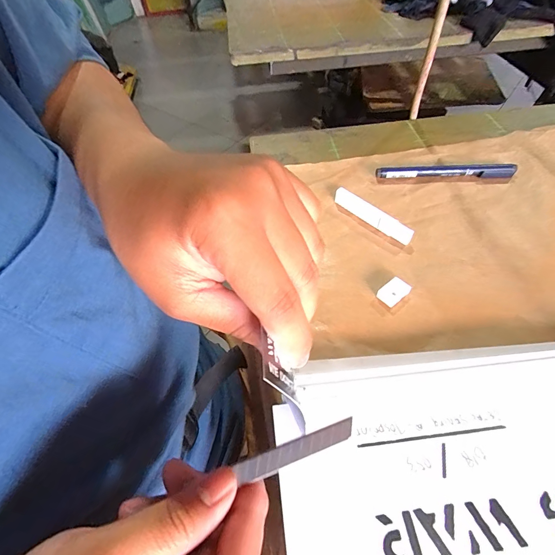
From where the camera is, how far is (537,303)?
25.4 cm

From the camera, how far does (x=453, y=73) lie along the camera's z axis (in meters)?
1.693

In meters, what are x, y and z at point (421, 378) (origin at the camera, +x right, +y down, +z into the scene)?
(0.091, 0.064, 0.207)

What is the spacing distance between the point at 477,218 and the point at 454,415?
201 millimetres

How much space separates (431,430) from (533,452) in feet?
0.178

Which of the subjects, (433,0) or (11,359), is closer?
(11,359)

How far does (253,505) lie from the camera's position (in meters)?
0.134

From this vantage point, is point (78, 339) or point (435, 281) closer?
point (78, 339)

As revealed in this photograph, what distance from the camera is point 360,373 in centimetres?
21.2

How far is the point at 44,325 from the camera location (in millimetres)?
140

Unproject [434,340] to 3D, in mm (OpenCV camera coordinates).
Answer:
(113, 46, 238)

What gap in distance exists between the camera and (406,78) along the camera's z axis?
1687 millimetres

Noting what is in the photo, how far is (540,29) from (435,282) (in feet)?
2.242

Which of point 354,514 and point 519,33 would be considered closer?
point 354,514

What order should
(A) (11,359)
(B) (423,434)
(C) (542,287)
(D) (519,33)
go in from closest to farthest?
(A) (11,359), (B) (423,434), (C) (542,287), (D) (519,33)

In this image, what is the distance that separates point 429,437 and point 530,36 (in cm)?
80.5

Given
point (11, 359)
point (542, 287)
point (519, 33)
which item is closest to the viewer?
point (11, 359)

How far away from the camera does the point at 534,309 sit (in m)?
0.251

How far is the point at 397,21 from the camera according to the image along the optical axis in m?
0.666

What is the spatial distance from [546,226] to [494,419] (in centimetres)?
21.0

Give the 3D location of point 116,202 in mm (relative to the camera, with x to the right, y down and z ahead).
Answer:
(-61, -28, 126)

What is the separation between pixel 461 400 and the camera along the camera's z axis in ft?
0.653

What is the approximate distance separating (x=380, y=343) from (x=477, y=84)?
197.7 cm
